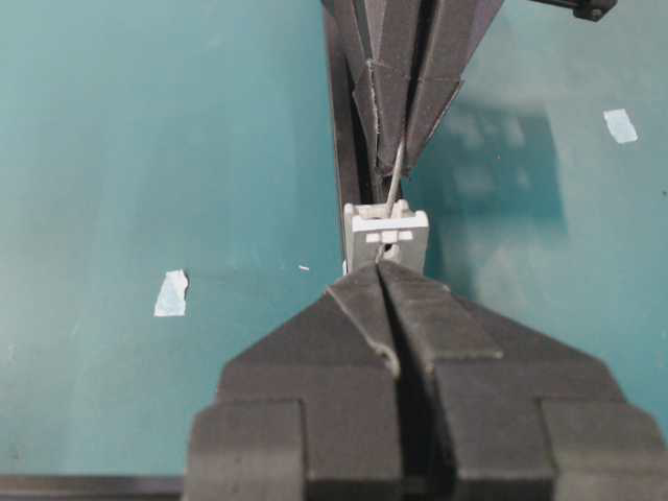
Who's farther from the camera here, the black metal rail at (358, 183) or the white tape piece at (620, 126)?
white tape piece
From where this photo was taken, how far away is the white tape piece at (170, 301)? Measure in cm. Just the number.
23.3
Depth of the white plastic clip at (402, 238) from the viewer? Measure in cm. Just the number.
17.2
